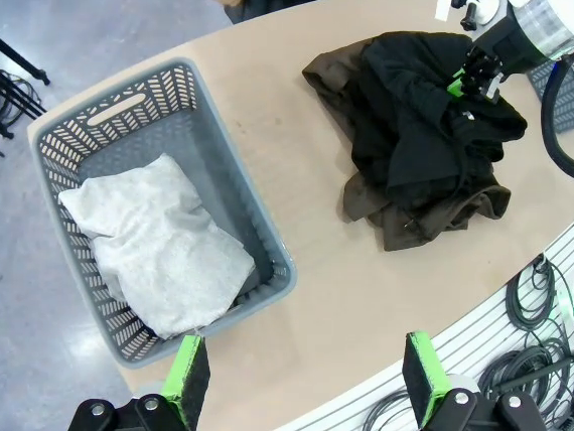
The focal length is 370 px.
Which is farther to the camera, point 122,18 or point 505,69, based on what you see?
point 122,18

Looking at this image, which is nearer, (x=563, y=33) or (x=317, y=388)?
(x=563, y=33)

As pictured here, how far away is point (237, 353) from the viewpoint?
19.03 inches

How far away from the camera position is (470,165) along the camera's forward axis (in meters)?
0.469

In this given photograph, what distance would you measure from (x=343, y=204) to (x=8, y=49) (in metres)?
1.343

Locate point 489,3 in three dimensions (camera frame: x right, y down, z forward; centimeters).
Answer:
(21.5, -23.0, 30.1)

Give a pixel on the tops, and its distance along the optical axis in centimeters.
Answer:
(163, 244), 37.3 centimeters

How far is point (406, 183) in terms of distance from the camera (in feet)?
1.448

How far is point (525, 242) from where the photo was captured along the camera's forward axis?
0.570 m

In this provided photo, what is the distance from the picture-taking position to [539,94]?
0.616 meters

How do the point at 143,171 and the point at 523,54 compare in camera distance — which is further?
the point at 143,171

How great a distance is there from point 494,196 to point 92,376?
1491 mm

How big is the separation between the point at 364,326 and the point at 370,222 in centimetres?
15.6

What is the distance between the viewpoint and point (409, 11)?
1.959 feet

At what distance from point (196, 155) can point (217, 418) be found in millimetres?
383

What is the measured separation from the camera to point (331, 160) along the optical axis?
0.536 metres

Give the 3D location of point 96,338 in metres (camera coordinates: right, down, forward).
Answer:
(-0.759, 0.481, 1.249)

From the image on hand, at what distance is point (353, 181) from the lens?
0.515 metres
